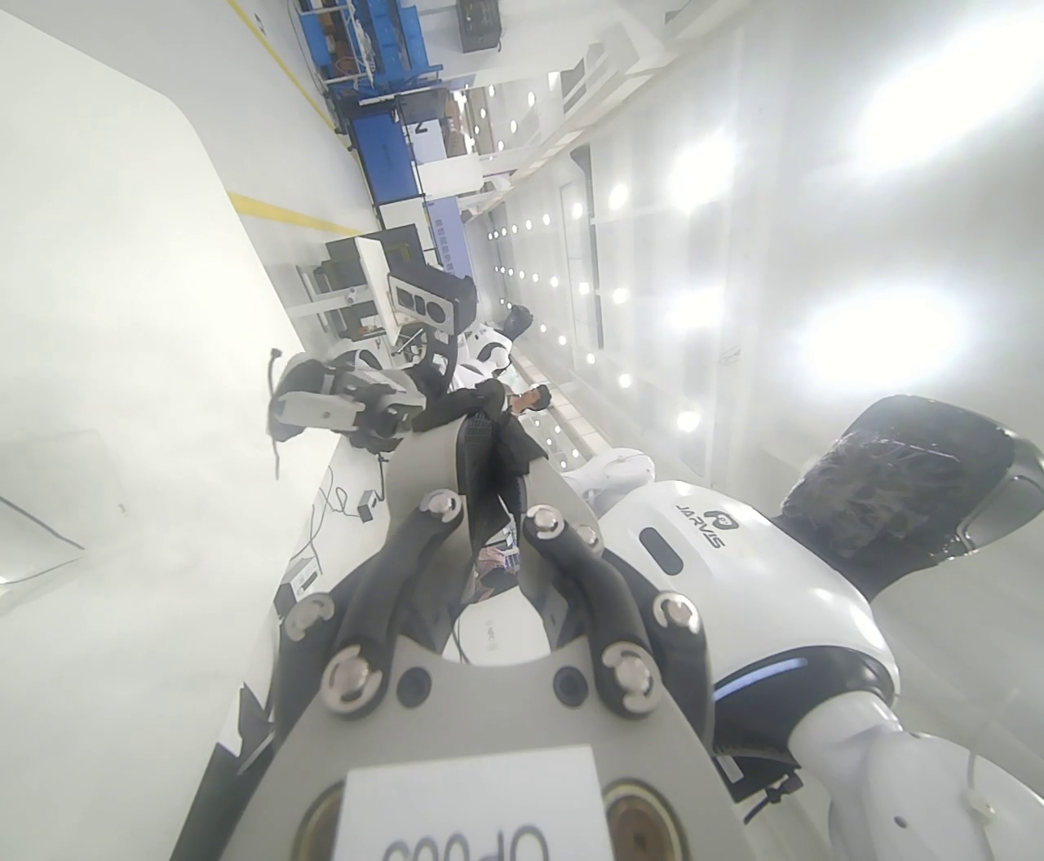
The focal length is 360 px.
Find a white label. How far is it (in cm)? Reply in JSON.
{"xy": [531, 805], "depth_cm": 4.7}
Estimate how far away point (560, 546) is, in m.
0.084
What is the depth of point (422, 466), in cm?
11.4
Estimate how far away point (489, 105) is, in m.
6.129
